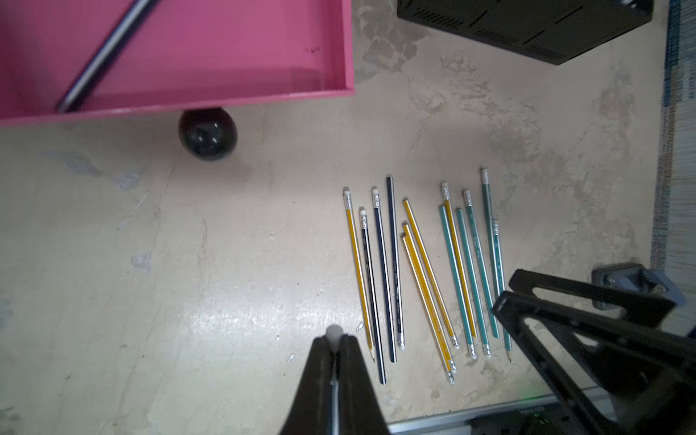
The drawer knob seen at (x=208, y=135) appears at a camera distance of 13.0 centimeters.
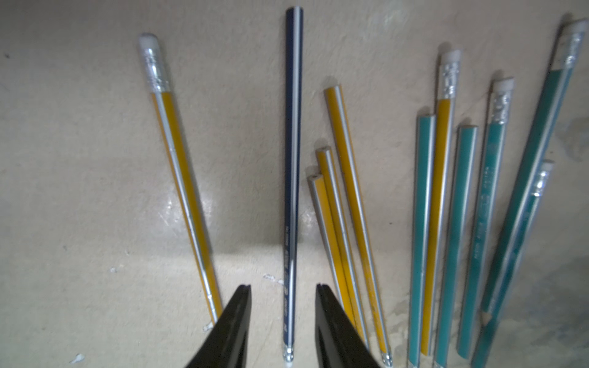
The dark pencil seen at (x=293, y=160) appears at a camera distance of 9.5 centimeters.
